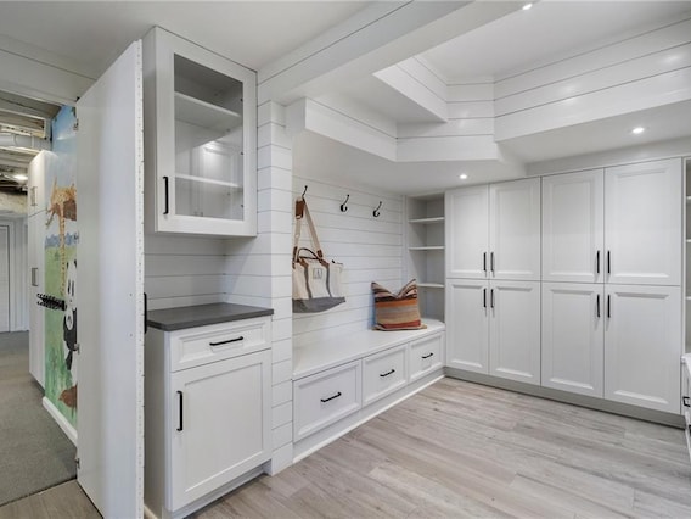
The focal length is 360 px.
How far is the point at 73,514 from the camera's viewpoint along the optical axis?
1820mm

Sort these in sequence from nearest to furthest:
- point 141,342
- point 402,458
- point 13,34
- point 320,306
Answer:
1. point 141,342
2. point 13,34
3. point 402,458
4. point 320,306

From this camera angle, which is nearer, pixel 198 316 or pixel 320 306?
pixel 198 316

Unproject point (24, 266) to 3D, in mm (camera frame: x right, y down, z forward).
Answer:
(-6136, 127, 6899)

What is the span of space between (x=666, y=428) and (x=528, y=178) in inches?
86.6

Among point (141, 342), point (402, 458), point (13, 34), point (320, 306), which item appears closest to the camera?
point (141, 342)

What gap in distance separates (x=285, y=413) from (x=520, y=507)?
1.34 m

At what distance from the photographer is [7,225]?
6.74 m

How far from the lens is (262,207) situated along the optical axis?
213 cm

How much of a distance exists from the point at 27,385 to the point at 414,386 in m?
3.88

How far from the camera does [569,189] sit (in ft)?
9.95

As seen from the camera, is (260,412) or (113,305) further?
(260,412)

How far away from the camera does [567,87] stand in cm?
227

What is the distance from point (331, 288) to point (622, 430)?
2398 millimetres

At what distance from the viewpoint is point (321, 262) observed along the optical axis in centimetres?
287

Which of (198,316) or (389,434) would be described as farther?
(389,434)

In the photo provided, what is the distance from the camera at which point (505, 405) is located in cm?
307

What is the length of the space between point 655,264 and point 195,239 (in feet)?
10.9

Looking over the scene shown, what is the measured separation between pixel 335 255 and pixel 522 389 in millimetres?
2149

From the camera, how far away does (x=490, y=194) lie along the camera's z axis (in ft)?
11.3

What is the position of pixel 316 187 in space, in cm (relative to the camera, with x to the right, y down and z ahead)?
(-25, -63, 309)

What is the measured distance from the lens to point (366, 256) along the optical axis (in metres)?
3.61

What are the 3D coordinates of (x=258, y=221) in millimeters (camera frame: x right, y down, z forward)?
(-521, -230, 2146)
